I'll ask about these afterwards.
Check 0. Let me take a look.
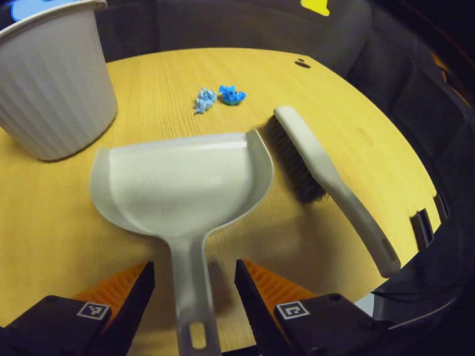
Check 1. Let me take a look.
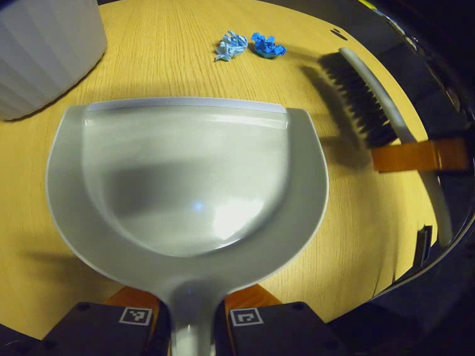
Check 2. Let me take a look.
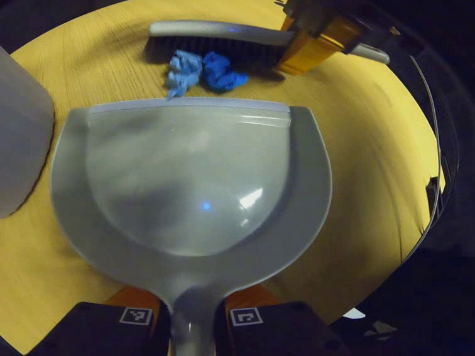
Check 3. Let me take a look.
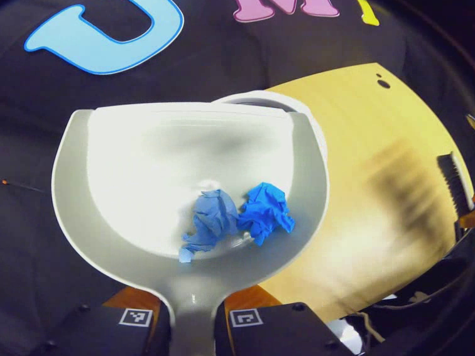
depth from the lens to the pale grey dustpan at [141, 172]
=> about 14.3 cm
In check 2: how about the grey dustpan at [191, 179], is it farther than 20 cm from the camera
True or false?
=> false
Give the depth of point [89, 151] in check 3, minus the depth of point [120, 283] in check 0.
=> 4.6 cm
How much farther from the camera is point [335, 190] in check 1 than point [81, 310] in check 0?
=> 15.6 cm
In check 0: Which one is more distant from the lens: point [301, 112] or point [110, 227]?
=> point [301, 112]
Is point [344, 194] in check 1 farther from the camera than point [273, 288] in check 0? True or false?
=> true
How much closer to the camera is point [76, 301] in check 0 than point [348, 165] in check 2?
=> 16.2 cm
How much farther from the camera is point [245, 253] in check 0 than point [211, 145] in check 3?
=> 2.5 cm
